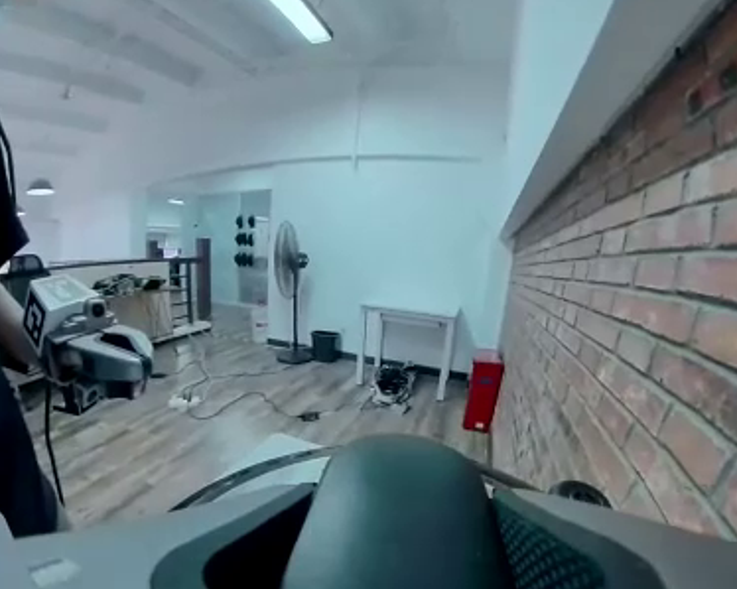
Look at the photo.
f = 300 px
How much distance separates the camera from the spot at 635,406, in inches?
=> 12
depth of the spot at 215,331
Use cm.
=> 391
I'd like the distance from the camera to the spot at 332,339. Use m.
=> 3.07
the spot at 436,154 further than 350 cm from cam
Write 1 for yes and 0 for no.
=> 0
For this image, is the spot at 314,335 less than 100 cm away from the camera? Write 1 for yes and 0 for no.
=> 0
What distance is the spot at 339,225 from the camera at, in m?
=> 3.11
